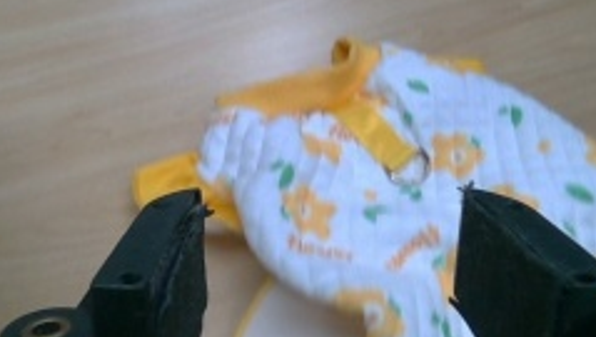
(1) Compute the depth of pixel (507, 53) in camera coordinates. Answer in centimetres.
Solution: About 40.6 centimetres.
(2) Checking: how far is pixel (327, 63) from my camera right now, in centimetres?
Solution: About 37.0 centimetres.
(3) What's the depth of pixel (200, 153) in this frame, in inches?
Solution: About 11.1 inches.
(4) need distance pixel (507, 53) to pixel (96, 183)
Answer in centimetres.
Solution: About 30.2 centimetres.
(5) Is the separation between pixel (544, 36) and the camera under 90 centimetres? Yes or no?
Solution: Yes.
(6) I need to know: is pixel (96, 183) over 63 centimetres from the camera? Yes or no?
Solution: No.
